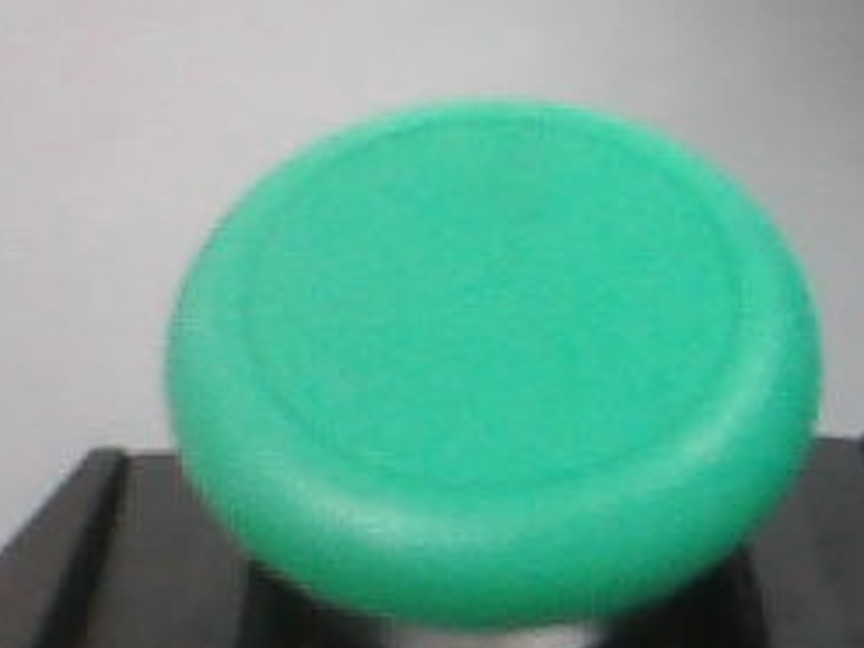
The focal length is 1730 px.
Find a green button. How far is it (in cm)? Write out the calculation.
Pixel: (491, 369)
Endpoints: (166, 366), (816, 366)
Apparent span = 816 - 166 = 650 px
Actual span ≈ 3.7 cm
Depth = focal length × actual span / apparent span = 1730 × 3.7 / 650 = 9.8 cm
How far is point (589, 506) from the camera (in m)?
0.090
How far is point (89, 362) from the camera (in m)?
1.482
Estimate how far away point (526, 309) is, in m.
0.100
